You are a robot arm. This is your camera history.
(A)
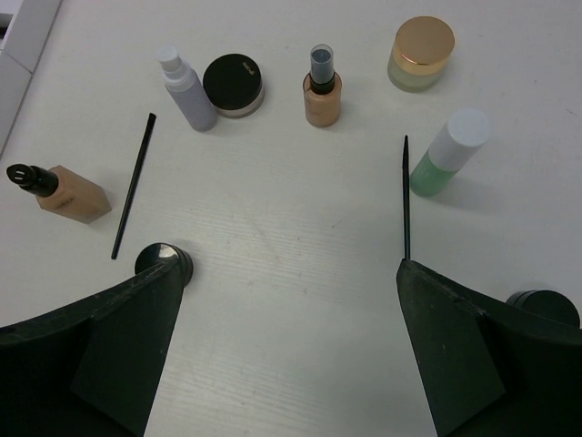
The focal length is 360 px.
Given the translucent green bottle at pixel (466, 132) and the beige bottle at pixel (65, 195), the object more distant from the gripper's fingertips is the beige bottle.
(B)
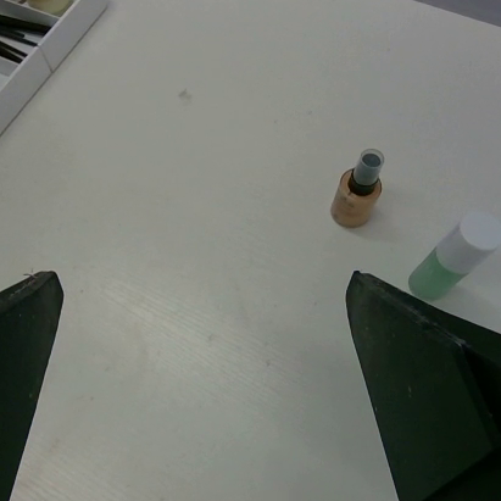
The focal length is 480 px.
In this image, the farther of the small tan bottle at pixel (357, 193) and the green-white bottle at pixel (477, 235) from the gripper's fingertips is the small tan bottle.
